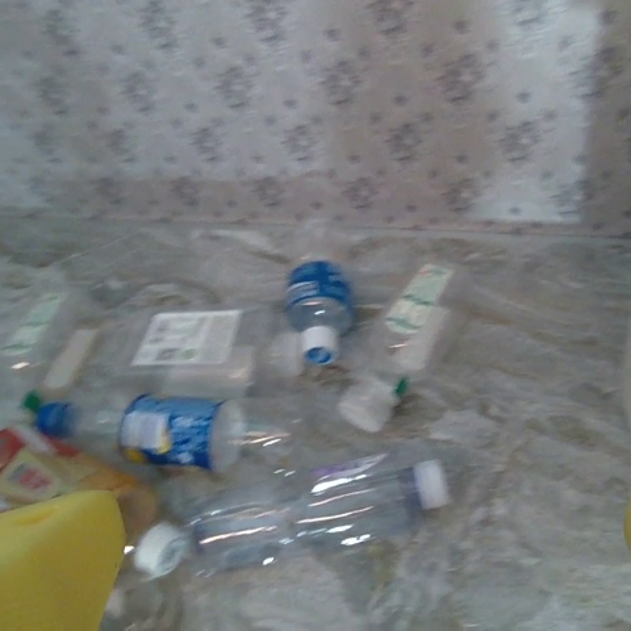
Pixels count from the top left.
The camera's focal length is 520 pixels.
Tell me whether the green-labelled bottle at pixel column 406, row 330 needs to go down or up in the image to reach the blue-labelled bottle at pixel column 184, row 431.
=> Down
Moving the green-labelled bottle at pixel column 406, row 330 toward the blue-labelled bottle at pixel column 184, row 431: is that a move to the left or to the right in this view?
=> Left
